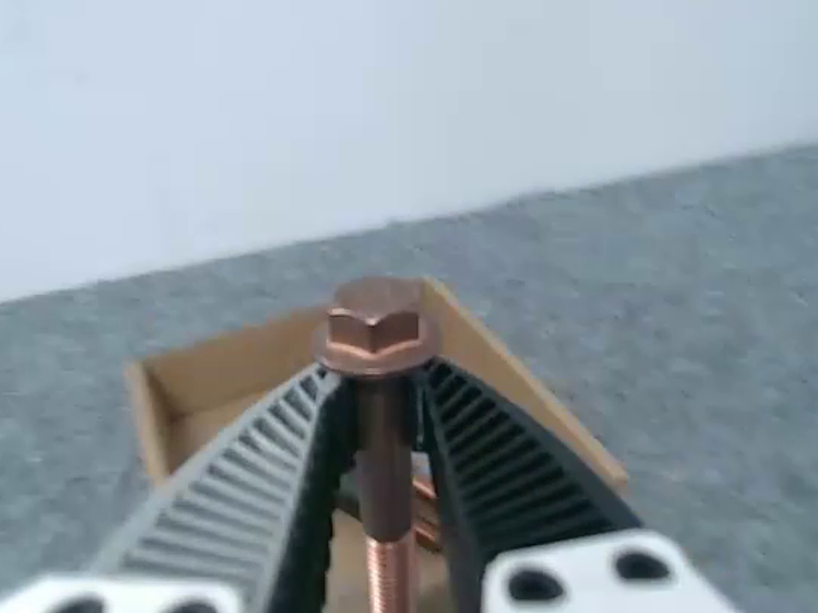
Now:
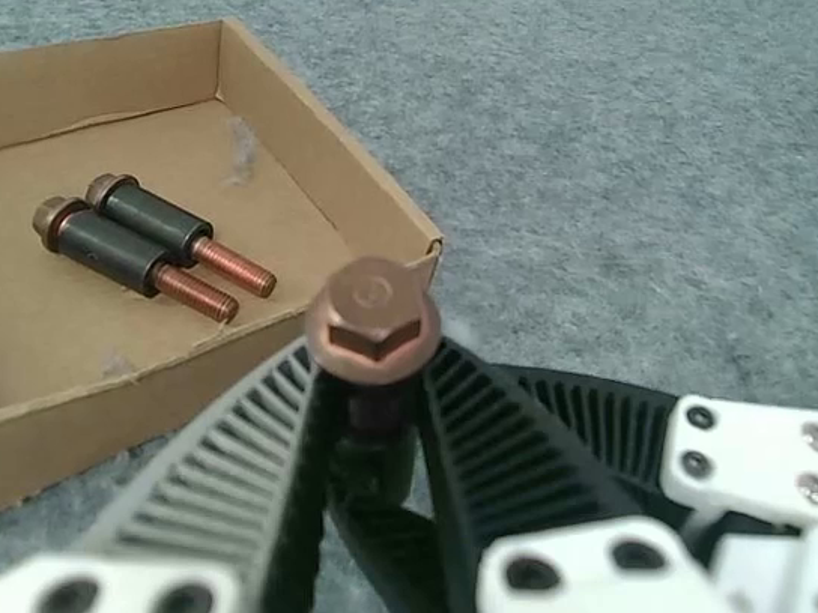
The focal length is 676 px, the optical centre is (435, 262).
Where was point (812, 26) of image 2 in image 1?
out of view
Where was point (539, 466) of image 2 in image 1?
on the gripper
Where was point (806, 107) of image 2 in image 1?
out of view
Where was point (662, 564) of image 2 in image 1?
on the gripper
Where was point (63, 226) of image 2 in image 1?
hidden
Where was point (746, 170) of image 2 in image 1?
out of view
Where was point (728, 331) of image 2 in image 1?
out of view
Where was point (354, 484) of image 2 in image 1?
moved
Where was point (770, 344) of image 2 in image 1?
out of view
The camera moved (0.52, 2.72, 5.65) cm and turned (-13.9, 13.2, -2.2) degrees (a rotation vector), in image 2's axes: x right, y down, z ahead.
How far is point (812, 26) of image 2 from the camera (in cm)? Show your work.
Match in image 1: out of view, so can't triangulate
Estimated depth ~ 57.9 cm
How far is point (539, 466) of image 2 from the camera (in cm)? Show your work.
Match in image 1: it moves with the camera, so can't triangulate
Estimated depth ~ 8.9 cm
